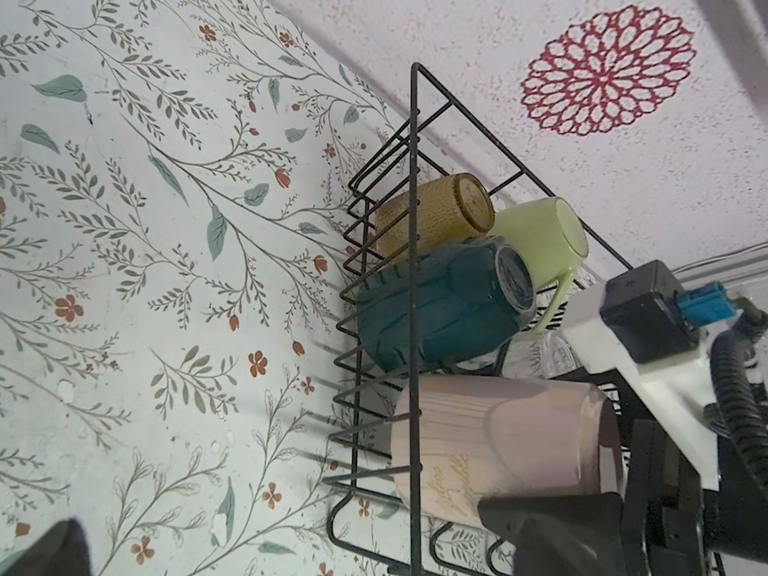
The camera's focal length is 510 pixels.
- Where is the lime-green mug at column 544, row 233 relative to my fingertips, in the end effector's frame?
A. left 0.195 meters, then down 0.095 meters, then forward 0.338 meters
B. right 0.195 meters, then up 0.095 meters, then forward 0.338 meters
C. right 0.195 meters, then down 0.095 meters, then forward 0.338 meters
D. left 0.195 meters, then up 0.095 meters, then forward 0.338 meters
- C.
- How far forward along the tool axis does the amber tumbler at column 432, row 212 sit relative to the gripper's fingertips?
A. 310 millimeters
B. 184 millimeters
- A.
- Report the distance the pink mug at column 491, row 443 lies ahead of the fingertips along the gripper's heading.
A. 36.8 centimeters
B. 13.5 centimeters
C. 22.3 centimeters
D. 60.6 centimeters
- B.
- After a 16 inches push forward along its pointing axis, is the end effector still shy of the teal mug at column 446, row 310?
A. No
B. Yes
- A.
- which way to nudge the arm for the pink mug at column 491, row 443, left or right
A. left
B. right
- B.
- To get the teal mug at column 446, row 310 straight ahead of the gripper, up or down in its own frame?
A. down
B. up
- A.
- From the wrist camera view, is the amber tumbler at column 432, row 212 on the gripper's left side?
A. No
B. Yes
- A.
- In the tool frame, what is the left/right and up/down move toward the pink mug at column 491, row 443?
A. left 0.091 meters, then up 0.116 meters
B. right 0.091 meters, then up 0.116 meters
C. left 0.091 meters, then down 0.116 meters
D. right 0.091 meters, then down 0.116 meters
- D.
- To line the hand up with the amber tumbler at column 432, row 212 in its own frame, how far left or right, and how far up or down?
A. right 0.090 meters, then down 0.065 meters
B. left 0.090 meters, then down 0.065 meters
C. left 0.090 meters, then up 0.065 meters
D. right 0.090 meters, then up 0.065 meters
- A.
